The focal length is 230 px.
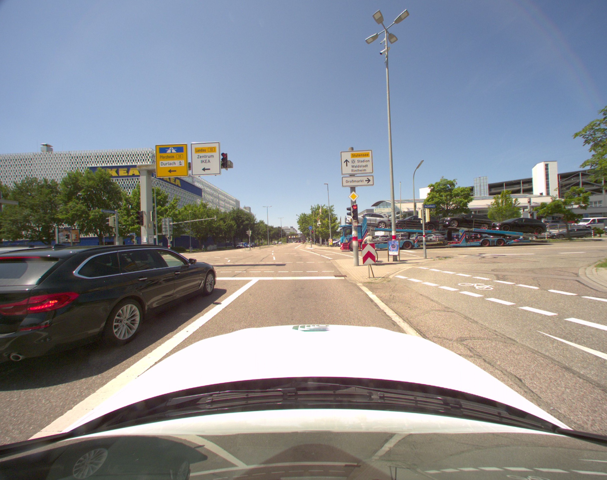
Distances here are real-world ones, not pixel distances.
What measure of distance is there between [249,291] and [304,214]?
2591 inches

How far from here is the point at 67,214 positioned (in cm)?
4892

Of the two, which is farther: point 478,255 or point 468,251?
point 468,251

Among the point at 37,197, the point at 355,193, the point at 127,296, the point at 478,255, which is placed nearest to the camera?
the point at 127,296

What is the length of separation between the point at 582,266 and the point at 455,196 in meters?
20.4

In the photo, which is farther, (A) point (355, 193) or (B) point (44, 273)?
(A) point (355, 193)

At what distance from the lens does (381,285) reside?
7.18 m

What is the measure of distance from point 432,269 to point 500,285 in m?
3.27

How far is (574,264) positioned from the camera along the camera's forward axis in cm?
1015

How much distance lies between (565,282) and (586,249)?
16205mm

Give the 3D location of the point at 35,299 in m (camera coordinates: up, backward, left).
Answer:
(-0.63, -2.42, 2.90)

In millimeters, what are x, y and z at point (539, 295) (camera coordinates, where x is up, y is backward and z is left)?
(-1380, -5609, -5720)

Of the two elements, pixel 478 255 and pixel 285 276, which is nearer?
pixel 285 276

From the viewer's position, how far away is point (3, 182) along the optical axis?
64.3m

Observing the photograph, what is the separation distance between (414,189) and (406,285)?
76.9 ft

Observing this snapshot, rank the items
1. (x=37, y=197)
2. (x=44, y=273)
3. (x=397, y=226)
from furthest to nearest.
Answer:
(x=37, y=197), (x=397, y=226), (x=44, y=273)

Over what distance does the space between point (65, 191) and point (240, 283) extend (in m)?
64.0

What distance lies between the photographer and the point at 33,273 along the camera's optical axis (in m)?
2.52

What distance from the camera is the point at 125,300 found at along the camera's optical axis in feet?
11.3

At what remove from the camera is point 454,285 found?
22.4 feet

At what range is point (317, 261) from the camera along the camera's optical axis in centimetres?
1522

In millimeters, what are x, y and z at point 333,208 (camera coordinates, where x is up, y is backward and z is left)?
(9198, -69637, -7749)

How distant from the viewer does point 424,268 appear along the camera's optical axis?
10.6 meters
